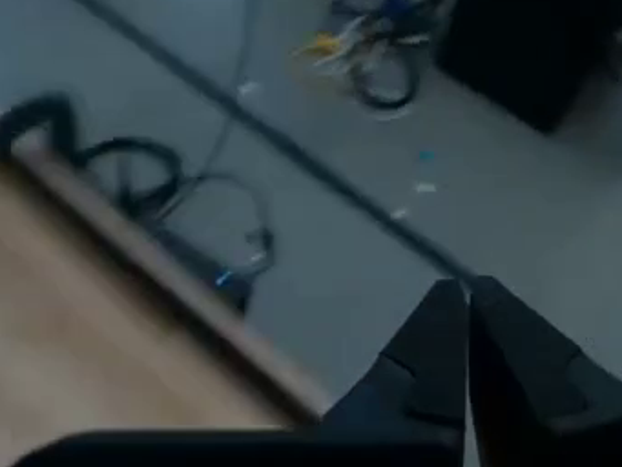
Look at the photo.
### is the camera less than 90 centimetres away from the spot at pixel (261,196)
no

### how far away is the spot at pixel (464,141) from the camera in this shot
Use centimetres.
226.9 centimetres

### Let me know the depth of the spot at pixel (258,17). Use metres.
2.556 metres

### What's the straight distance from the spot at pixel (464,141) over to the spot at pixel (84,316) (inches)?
77.1 inches

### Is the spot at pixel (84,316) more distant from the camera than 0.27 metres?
yes

